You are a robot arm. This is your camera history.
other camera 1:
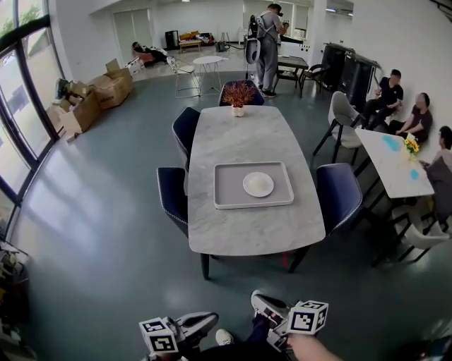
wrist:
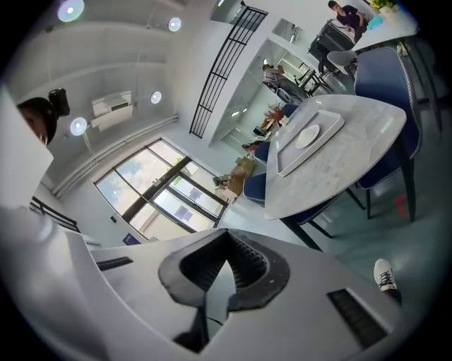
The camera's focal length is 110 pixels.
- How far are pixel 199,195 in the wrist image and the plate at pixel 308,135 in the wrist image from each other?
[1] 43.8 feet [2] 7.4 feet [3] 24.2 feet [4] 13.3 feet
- 4
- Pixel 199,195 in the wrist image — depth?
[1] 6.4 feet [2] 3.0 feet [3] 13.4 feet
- 3
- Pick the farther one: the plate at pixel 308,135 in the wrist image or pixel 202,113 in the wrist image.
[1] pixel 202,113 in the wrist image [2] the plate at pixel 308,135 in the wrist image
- 1
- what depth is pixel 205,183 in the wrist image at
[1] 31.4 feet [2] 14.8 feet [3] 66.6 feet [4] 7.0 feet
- 2
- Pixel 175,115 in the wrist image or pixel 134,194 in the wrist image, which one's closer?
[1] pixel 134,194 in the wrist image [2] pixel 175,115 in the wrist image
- 1
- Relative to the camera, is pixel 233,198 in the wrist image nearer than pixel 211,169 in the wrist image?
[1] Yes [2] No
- 1
